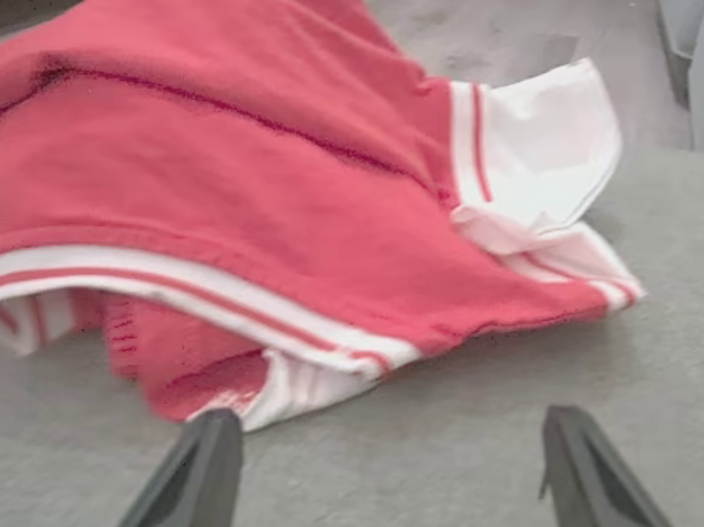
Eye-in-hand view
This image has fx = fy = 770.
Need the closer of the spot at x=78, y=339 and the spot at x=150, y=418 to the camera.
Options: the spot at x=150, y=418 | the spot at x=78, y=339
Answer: the spot at x=150, y=418
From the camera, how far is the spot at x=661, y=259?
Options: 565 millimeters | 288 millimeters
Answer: 288 millimeters
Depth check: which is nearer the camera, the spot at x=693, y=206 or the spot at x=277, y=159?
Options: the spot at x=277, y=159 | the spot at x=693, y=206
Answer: the spot at x=277, y=159
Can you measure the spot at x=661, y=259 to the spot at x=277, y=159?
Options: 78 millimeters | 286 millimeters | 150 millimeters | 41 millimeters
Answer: 150 millimeters
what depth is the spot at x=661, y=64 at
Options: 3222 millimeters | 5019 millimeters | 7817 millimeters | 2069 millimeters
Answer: 2069 millimeters
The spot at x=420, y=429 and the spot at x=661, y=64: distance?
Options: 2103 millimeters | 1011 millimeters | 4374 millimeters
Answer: 2103 millimeters
